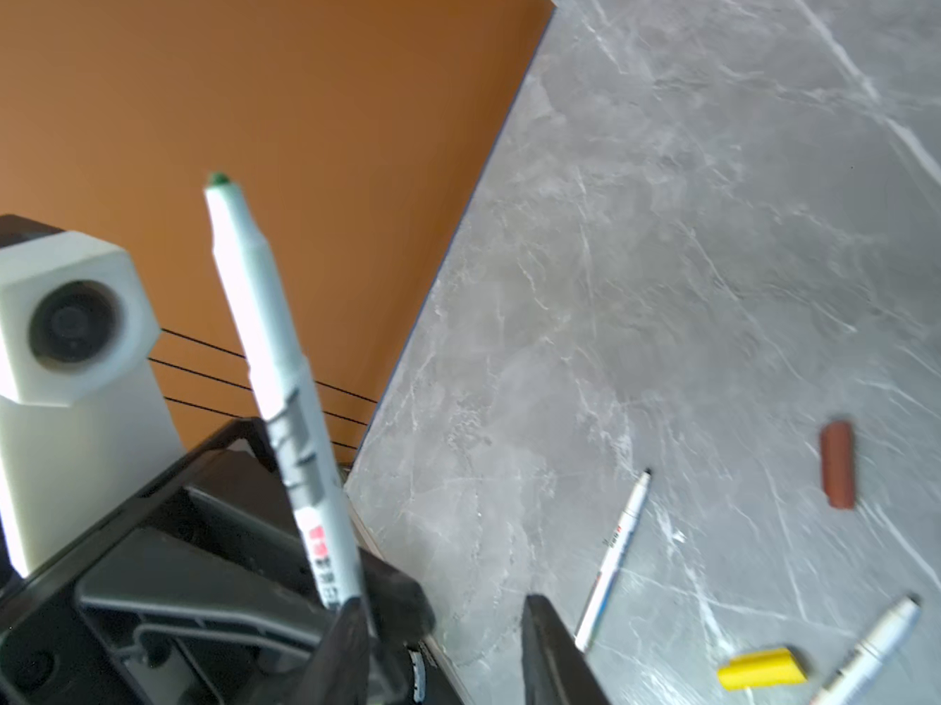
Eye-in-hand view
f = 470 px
Q: Would someone who claims the yellow cap at pixel (758,668) lies right of the image centre be mistaken?
A: no
Q: To put the yellow cap at pixel (758,668) dead centre, is aiming the camera a bit more to the left the correct fix?
A: no
